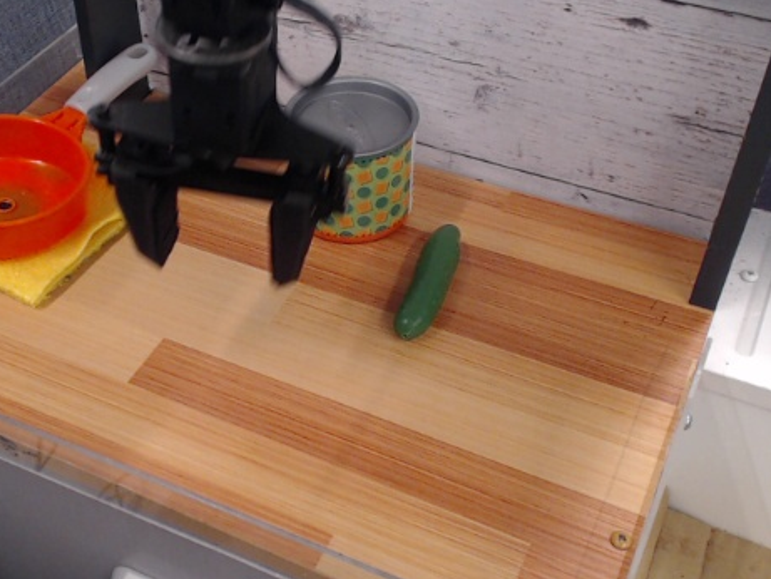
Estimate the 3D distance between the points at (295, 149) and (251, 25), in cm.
5.1
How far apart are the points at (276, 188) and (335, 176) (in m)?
0.024
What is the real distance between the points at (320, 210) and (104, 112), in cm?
9.0
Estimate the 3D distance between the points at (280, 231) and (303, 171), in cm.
2.5
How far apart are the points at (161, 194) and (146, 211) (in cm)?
1.8
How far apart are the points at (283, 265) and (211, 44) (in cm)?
9.9
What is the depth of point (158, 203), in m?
0.413
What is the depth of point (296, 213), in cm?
38.4
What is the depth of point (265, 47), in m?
0.347
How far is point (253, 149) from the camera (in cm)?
37.6
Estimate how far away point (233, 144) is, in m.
0.371
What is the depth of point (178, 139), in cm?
37.6
